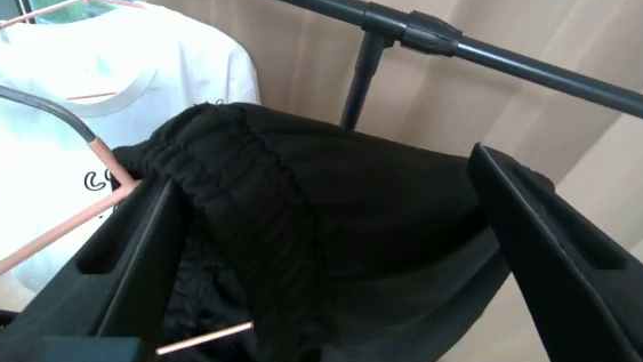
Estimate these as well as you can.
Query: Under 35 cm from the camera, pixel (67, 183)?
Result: no
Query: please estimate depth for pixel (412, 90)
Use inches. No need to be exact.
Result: 23 in
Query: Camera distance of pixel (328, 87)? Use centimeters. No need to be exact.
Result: 62 cm
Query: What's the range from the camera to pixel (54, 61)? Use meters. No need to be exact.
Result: 0.43 m
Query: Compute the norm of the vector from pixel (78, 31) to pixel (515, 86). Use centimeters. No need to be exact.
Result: 58 cm
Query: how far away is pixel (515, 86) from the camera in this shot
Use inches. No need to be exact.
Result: 20 in
